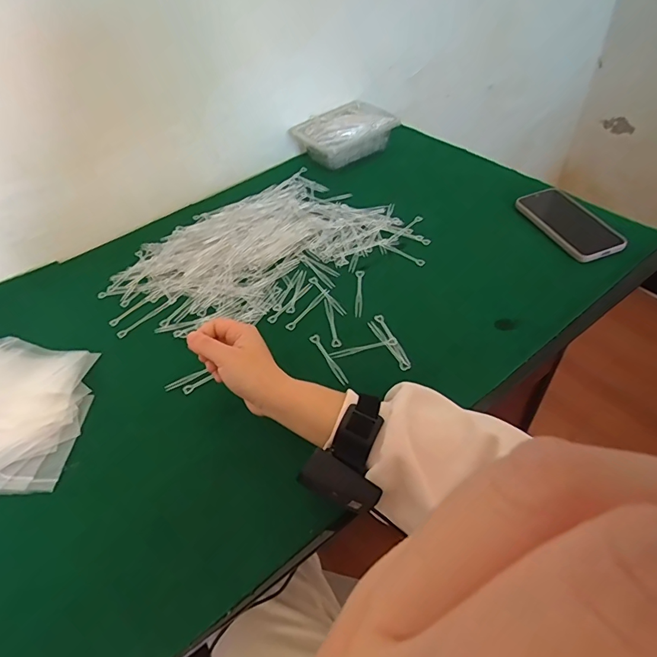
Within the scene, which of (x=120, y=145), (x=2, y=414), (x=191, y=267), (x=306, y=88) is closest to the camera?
(x=2, y=414)

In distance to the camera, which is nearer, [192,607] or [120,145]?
[192,607]

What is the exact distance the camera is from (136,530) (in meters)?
0.46

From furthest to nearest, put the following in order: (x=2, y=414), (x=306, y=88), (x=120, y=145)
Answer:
(x=306, y=88) → (x=120, y=145) → (x=2, y=414)

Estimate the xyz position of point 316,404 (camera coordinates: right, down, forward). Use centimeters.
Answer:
(-1.1, 7.2, 42.3)

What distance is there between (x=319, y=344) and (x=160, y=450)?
0.720ft

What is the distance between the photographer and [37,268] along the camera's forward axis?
2.309 feet

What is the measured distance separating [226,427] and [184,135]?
0.56 m

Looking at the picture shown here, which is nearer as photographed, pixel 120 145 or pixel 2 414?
pixel 2 414

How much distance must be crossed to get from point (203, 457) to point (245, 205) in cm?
42.5

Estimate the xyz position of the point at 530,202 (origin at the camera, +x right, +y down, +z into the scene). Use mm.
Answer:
(323, -202, 716)

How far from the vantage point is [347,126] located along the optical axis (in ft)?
2.62

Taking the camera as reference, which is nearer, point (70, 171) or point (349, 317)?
point (349, 317)

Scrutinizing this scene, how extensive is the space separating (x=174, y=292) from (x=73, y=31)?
1.404ft

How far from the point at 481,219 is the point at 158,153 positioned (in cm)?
57.8

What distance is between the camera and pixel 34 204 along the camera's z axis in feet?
2.22

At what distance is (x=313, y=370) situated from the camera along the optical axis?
53.6 centimetres

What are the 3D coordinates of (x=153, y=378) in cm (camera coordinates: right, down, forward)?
(-21.5, 6.1, 54.7)

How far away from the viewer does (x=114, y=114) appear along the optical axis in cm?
74.3

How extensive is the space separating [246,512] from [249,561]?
4.8 cm

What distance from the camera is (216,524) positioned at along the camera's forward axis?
18.98 inches

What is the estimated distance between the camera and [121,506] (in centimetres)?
46.5

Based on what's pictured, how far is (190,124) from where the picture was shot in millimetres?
790
